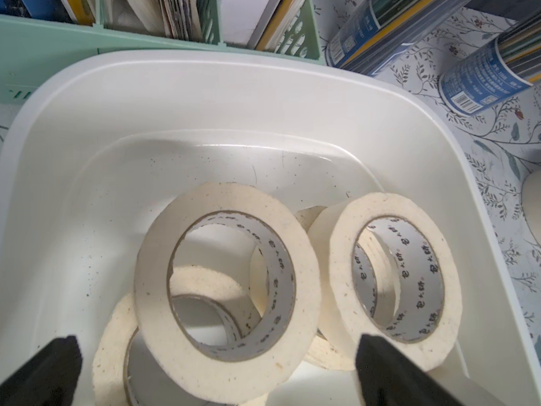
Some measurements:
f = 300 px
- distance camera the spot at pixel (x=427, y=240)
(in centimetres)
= 25.2
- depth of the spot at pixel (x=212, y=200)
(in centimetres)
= 18.1
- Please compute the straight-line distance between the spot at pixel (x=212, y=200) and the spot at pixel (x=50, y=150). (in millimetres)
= 104
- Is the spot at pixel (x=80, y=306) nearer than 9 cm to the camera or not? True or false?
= False.
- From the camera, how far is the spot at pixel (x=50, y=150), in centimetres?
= 15.8
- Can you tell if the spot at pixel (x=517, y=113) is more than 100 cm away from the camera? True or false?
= False.
